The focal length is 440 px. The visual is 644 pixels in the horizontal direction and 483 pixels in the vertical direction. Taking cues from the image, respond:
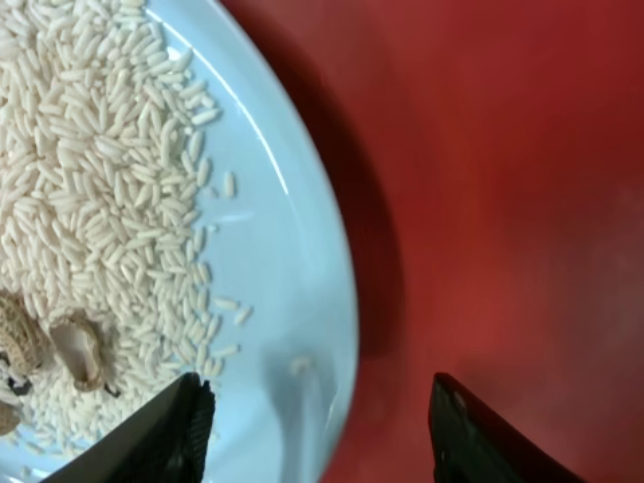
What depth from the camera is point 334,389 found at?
11.0 cm

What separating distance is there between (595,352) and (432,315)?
39mm

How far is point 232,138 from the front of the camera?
9.7cm

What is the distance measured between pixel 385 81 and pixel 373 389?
0.257 ft

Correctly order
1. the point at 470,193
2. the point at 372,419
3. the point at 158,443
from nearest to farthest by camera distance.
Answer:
the point at 158,443 < the point at 470,193 < the point at 372,419

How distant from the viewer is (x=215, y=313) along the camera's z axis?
0.365 feet

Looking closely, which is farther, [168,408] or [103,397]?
[103,397]

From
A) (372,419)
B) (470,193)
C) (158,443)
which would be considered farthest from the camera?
(372,419)

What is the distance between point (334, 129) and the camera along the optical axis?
0.098 metres

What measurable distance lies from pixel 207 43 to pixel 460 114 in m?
0.056

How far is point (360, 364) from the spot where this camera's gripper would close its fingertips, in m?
0.024

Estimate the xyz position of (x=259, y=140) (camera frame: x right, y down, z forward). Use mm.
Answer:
(-14, -22, 96)

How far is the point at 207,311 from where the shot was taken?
0.112 meters

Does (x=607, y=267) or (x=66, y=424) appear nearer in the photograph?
(x=607, y=267)

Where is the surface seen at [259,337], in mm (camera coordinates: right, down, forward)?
(-16, 25, 111)

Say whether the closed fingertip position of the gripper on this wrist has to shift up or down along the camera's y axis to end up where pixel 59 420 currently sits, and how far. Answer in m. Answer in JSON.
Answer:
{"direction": "down", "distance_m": 0.022}

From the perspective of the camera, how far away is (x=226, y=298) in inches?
4.30

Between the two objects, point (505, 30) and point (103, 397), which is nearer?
point (505, 30)

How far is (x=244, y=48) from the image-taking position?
0.090 meters

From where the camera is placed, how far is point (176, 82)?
0.310 ft

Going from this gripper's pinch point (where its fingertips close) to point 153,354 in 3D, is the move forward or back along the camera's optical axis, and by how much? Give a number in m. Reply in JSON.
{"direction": "forward", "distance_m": 0.024}

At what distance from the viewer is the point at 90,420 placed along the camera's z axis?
131 mm

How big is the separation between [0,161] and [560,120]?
0.129m

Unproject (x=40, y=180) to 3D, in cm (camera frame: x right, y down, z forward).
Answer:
(-7.0, -1.5, 10.7)

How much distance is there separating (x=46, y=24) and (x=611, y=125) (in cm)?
12.2

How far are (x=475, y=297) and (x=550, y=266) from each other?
0.018 meters

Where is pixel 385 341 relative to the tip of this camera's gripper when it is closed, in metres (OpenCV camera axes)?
(0.018, -0.008, 0.017)
